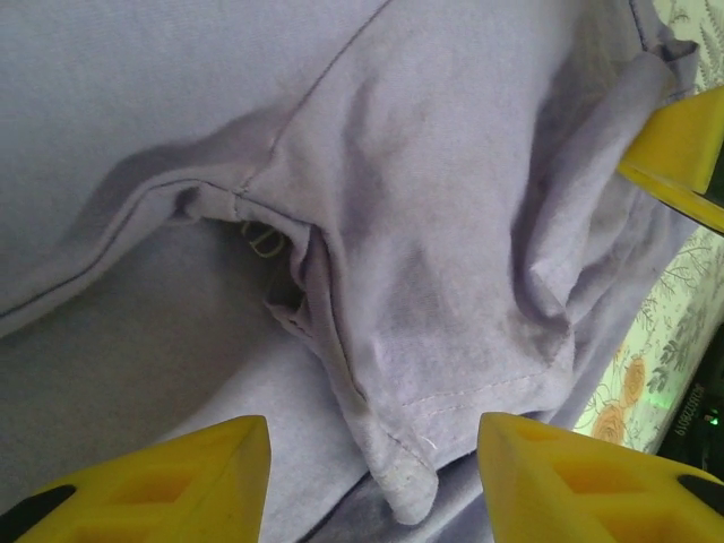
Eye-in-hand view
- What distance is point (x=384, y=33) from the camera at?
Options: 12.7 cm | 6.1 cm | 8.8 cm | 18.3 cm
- 12.7 cm
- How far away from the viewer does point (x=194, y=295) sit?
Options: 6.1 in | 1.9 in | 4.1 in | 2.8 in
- 4.1 in
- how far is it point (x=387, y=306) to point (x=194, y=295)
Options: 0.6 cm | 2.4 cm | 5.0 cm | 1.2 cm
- 5.0 cm
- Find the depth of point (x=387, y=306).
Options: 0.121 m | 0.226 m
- 0.121 m
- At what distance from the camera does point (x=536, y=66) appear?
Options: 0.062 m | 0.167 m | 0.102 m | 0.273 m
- 0.167 m
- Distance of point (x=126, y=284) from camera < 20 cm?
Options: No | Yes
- Yes
